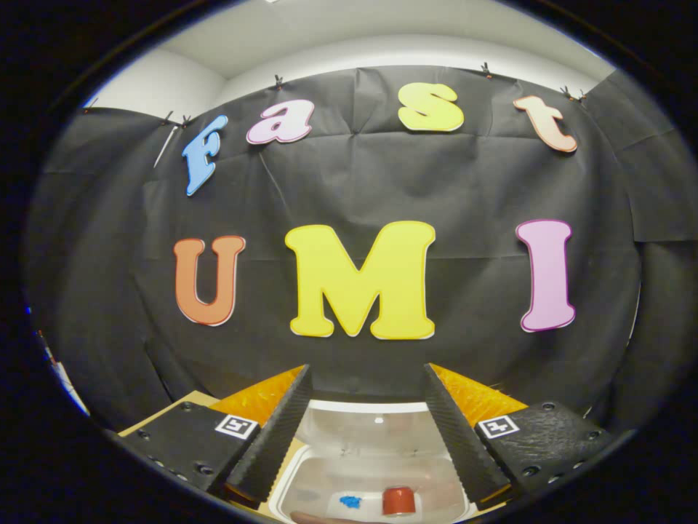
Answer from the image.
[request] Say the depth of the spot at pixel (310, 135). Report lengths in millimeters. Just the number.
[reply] 580
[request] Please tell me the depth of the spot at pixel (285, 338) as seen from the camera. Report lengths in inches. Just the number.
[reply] 21.8
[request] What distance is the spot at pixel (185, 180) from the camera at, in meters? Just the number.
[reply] 0.663
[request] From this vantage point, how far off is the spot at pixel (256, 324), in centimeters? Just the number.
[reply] 56.9
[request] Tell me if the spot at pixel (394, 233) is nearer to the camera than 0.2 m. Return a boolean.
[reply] False
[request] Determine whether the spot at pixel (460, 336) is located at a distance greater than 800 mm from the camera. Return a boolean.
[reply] False
